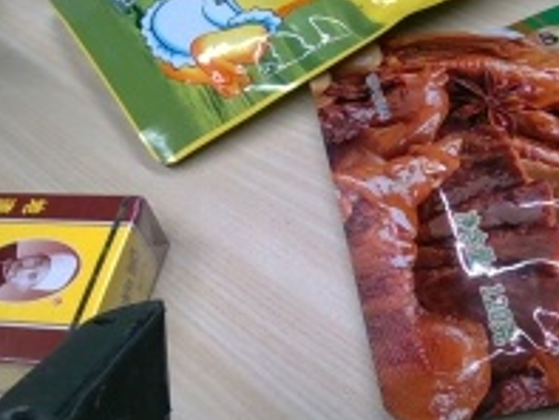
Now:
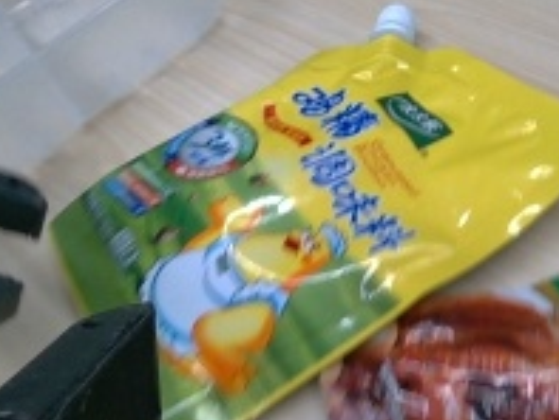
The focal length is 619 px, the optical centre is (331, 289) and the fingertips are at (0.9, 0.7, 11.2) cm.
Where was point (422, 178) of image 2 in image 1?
out of view
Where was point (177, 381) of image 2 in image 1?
[174, 90]
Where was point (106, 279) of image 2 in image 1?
[107, 20]
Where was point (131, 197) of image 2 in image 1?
out of view
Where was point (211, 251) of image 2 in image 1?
out of view
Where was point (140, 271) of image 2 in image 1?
[140, 9]
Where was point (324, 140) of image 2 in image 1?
out of view
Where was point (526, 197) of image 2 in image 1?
out of view
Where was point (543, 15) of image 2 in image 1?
out of view
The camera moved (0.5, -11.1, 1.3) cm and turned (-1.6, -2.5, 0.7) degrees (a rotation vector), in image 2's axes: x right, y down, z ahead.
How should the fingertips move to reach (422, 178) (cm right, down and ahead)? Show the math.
Match in image 1: out of view, so can't triangulate
Depth by eye ≈ 25.0 cm
Right of the camera = (x − centre x) × depth ÷ focal length = (422 − 331) × 25.0 ÷ 619 = 3.7 cm
Down from the camera = (y − centre y) × depth ÷ focal length = (178 − 289) × 25.0 ÷ 619 = -4.5 cm
Offset = (right, down, depth) − fingertips = (3.7, -4.5, 25.0) − (0.9, 0.7, 11.2) = (2.8, -5.2, 13.8) cm
Between the fingers? no
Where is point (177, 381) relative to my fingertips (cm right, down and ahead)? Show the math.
Match in image 1: (174, 90)
Lens distortion: small
Without the rotation = (174, 90) rotated by (1.6, 2.5, -0.7) degrees = (199, 75)
Disparity in y = 75 − 381 = -306 px
Pixels from centre = 75 − 289 = -214 px
Depth = (focal length × move down − pixels from centre × move ahead) ÷ disparity = (619 × (-11.1) − (-214) × 1.3) ÷ (-306) = (-6870.9 − (-278.2)) ÷ (-306) = -6592.7 ÷ (-306) = 21.5 cm
Right of the camera = (x − centre x) × depth ÷ focal length = (177 − 331) × 21.5 ÷ 619 = -5.3 cm
Down from the camera = (y − centre y) × depth ÷ focal length = (381 − 289) × 21.5 ÷ 619 = 3.2 cm
Offset = (right, down, depth) − fingertips = (-5.3, 3.2, 21.5) − (0.9, 0.7, 11.2) = (-6.2, 2.5, 10.3) cm
Between the fingers? no
